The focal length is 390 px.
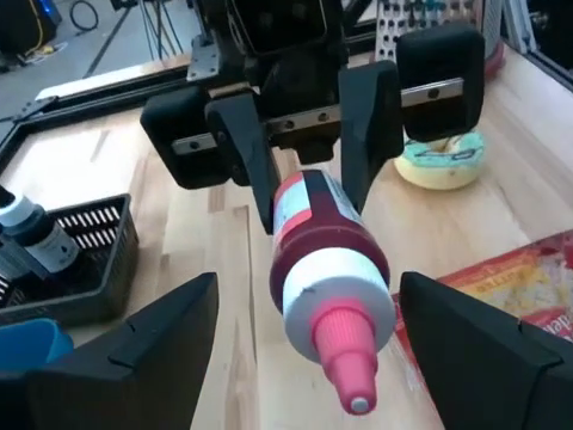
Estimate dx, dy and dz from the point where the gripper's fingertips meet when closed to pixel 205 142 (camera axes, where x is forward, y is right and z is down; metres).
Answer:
(0.122, -0.056, -0.064)

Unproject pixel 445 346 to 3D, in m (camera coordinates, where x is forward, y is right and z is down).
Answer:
(0.084, 0.034, 0.029)

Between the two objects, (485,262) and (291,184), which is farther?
(485,262)

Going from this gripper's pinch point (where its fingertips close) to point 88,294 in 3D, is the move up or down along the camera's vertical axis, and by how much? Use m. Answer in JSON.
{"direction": "down", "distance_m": 0.038}

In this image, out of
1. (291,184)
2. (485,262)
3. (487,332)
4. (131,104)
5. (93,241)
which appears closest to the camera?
(487,332)

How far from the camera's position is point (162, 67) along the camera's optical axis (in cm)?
68.2

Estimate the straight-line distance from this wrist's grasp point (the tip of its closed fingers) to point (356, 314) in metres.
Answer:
0.027

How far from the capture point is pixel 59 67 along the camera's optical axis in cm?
356.3

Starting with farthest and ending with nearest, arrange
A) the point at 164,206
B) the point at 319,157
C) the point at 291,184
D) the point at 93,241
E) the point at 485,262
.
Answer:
the point at 164,206, the point at 93,241, the point at 485,262, the point at 319,157, the point at 291,184

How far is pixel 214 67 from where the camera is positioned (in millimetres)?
597

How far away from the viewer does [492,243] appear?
30.6 cm

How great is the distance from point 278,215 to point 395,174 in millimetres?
266

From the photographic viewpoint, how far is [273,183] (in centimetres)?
18.3

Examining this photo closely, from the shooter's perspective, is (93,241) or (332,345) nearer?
(332,345)

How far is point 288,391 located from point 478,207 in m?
0.220

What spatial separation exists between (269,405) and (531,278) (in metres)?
0.194

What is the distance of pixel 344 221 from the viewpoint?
0.108 meters

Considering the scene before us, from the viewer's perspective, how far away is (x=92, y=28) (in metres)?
4.229

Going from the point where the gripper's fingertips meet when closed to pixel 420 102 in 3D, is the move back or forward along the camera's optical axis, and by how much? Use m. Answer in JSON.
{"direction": "forward", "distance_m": 0.099}

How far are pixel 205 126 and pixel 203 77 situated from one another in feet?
1.299

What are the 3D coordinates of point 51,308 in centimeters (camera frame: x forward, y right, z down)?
(28.3, -17.6, 7.0)

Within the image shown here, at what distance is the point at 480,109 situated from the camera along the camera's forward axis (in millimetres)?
213

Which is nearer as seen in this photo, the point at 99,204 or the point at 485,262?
the point at 485,262

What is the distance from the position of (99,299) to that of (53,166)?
334mm

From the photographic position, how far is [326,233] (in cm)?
10.2

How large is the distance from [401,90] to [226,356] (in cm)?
21.2

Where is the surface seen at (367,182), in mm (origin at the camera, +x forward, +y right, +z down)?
(176, 36, -15)
